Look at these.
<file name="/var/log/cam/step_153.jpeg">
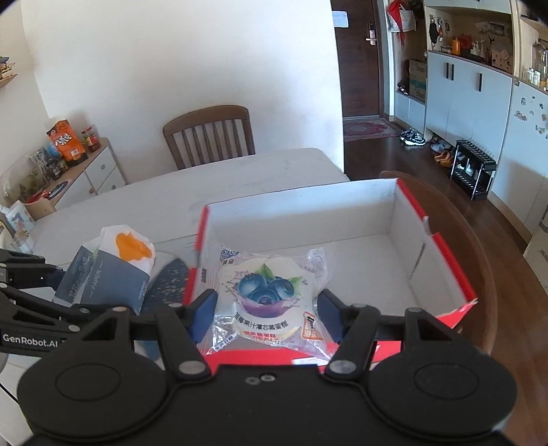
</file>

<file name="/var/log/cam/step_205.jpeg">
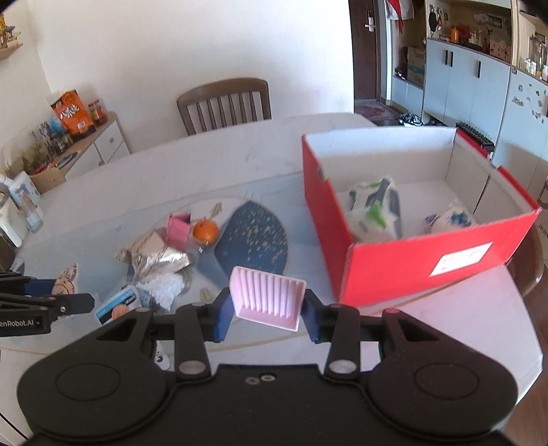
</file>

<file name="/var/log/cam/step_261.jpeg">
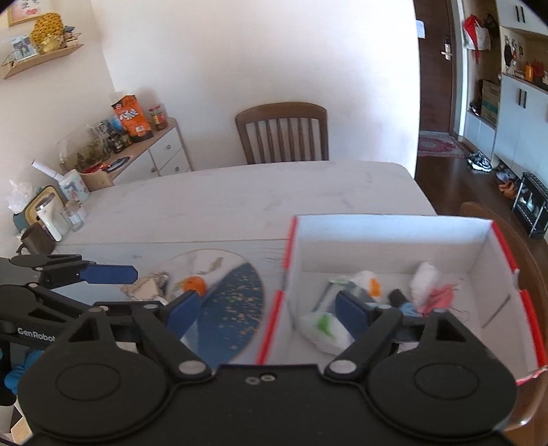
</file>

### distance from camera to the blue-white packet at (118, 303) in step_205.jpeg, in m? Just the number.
0.255

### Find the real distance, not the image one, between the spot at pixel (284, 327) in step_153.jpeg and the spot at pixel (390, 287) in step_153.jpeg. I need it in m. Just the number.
0.248

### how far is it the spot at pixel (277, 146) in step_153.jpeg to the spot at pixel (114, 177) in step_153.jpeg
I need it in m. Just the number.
0.892

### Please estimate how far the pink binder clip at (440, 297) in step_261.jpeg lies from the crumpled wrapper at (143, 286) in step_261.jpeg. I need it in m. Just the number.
0.410

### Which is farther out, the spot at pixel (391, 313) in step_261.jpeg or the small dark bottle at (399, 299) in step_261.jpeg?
small dark bottle at (399, 299) in step_261.jpeg

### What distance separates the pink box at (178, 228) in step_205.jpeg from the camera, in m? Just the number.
0.318

